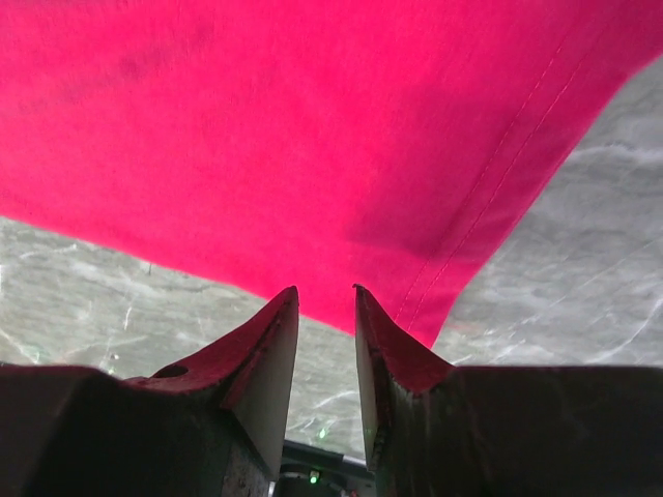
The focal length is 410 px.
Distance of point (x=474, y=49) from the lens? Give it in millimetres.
111 mm
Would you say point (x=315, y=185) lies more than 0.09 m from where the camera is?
yes
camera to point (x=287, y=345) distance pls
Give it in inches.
4.8 in
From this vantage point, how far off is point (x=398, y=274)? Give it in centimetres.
17.8 cm
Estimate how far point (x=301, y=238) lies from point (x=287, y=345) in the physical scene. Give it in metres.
0.061 m
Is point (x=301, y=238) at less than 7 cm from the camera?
no
